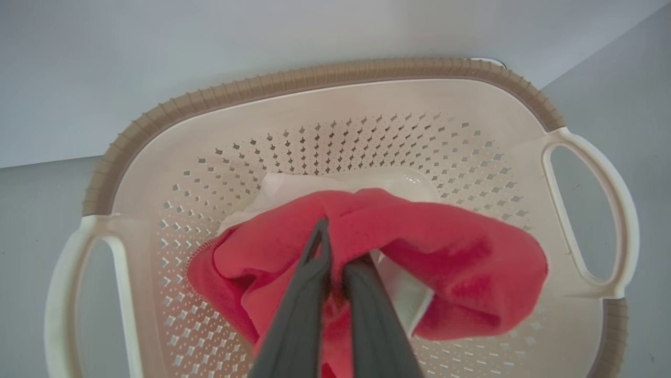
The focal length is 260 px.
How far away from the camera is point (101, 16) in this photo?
0.110 meters

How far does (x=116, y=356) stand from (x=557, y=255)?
1.239 feet

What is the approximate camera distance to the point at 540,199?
6.36 inches

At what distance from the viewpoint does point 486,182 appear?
7.71 inches

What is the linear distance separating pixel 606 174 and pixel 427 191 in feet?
0.453

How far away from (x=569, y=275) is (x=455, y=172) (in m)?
0.101

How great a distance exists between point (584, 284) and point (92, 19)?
0.954ft

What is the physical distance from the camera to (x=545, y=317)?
15.7 centimetres

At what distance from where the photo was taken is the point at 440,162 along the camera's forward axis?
0.734 feet

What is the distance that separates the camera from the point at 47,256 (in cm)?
24.3

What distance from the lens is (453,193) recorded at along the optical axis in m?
0.224

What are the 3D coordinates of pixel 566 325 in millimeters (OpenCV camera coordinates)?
(141, 85, 148)

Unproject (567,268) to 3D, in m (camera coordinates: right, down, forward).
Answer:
(0.142, 0.051, 0.150)

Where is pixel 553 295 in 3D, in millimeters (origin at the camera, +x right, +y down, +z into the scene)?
(138, 70, 156)

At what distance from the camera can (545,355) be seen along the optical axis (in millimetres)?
152

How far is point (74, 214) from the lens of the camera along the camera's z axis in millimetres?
253
